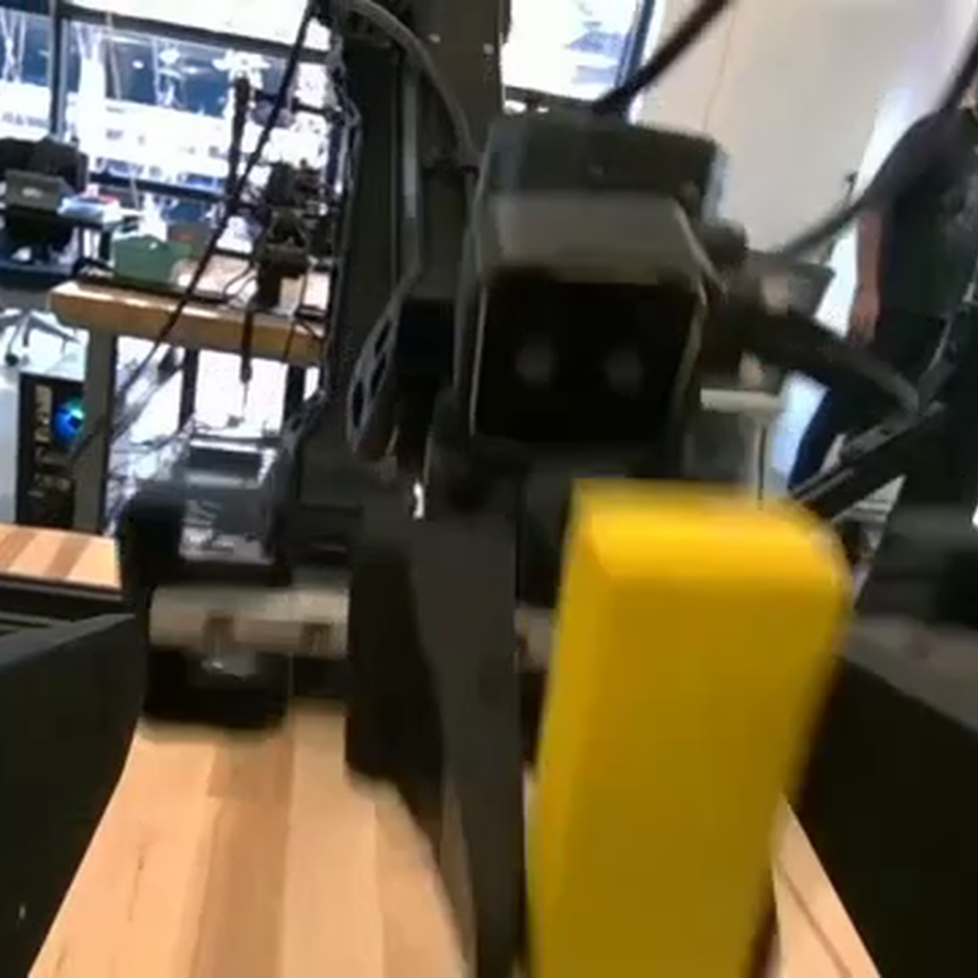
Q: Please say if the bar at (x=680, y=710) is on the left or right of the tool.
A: Right
